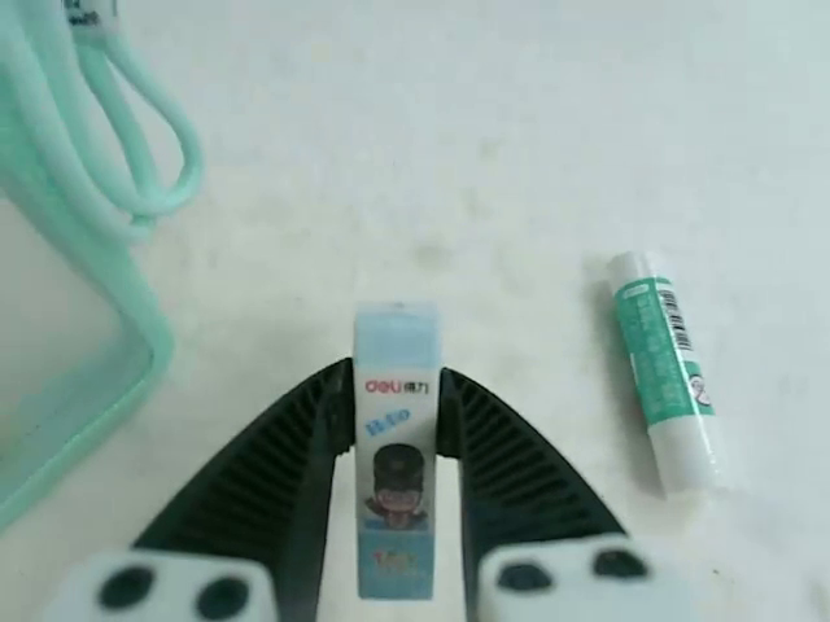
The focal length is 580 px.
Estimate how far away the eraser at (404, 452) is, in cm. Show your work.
Actual span ≈ 1.7 cm
Edges: (355, 452), (436, 452)
Span in the image = 436 − 355 = 81 px
Depth = focal length × actual span ÷ span in the image = 580 × 1.7 ÷ 81 = 12.2 cm
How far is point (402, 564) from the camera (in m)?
0.13
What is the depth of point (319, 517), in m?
0.10
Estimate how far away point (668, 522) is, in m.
0.18
